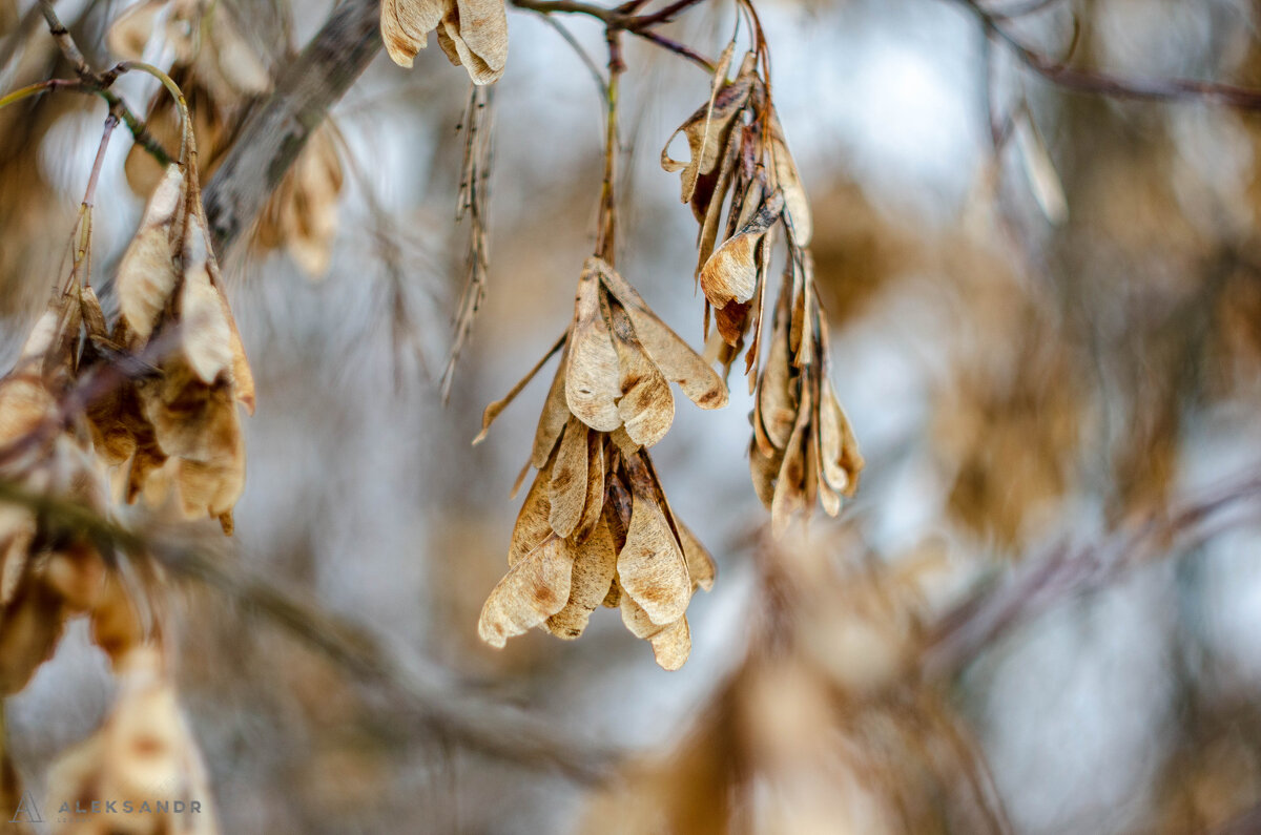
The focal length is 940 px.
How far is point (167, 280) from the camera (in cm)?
17.8
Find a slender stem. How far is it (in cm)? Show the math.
Position in the image: (611, 155)
Edge pixels: (605, 262), (616, 29)
Span in pixels = √((616 − 605)² + (262 − 29)²) = 233 px
Physical span ≈ 5.5 cm
Distance from the camera = focal length × physical span / span in pixels = 940 × 5.5 / 233 = 22.2 cm
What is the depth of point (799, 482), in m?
0.224
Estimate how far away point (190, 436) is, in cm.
17.4
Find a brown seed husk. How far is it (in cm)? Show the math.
Position in the image: (654, 560)
Edge pixels: (633, 476), (667, 622)
Span in pixels = √((667 − 633)² + (622 − 476)²) = 150 px
Physical span ≈ 3.1 cm
Distance from the camera = focal length × physical span / span in pixels = 940 × 3.1 / 150 = 19.4 cm
